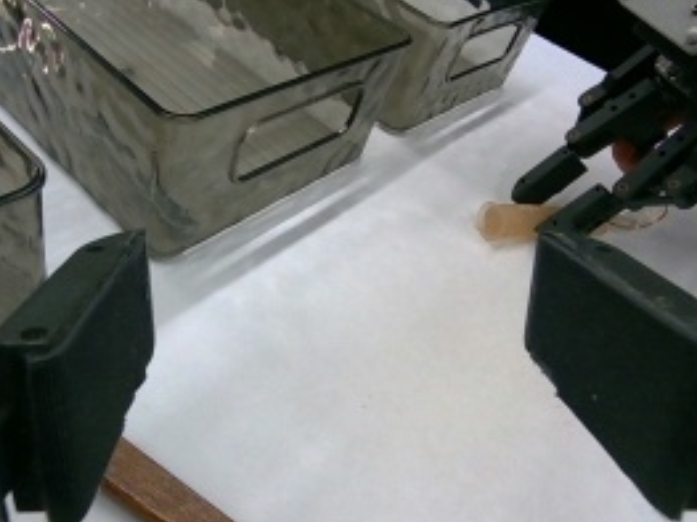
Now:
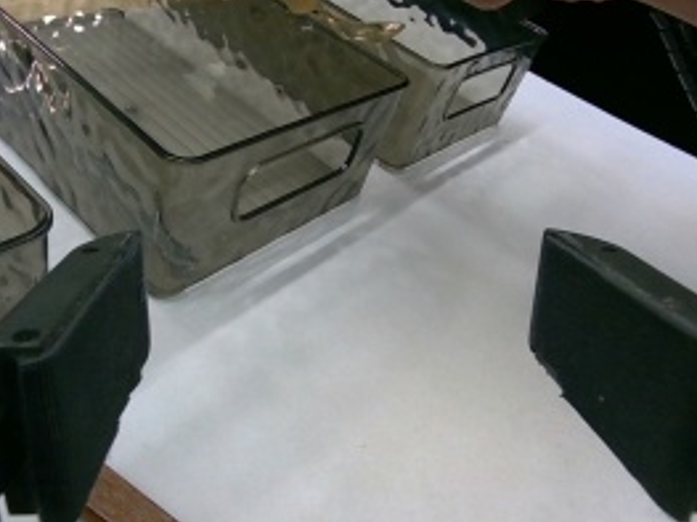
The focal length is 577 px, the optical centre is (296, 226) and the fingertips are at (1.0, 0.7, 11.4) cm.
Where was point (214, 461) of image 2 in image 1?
[214, 420]
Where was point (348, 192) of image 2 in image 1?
[348, 154]
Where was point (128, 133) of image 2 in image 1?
[123, 91]
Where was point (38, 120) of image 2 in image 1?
[31, 80]
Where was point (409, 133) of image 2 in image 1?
[411, 95]
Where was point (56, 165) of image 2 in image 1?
[51, 126]
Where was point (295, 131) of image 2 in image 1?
[294, 89]
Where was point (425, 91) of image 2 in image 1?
[427, 51]
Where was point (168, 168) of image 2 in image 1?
[164, 126]
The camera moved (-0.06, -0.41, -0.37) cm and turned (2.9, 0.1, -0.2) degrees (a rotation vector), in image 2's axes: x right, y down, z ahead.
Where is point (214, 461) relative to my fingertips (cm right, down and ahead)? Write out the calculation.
Same point in image 1: (214, 420)
Lens distortion: small
With the camera's turn undone = (214, 420) rotated by (-2.9, -0.1, 0.2) degrees = (211, 453)
Disparity in y = 453 − 461 = -8 px, too small to triangulate
Estimated depth ≈ 20.4 cm
Right of the camera = (x − centre x) × depth / focal length = (214 − 296) × 20.4 / 577 = -2.9 cm
Down from the camera = (y − centre y) × depth / focal length = (461 − 226) × 20.4 / 577 = 8.3 cm
From the fingertips = (right, down, depth) − fingertips = (-2.9, 8.3, 20.4) − (1.0, 0.7, 11.4) = (-3.9, 7.6, 9.0) cm
Is that point where the fingertips would close? no
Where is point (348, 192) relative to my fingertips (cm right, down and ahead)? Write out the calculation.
Same point in image 1: (348, 154)
Lens distortion: small
With the camera's turn undone = (348, 154) rotated by (-2.9, -0.1, 0.2) degrees = (347, 184)
Disparity in y = 184 − 192 = -8 px, too small to triangulate
Estimated depth ≈ 32.7 cm
Right of the camera = (x − centre x) × depth / focal length = (348 − 296) × 32.7 / 577 = 2.9 cm
Down from the camera = (y − centre y) × depth / focal length = (192 − 226) × 32.7 / 577 = -1.9 cm
From the fingertips = (right, down, depth) − fingertips = (2.9, -1.9, 32.7) − (1.0, 0.7, 11.4) = (1.9, -2.6, 21.3) cm
Is that point where the fingertips would close? no
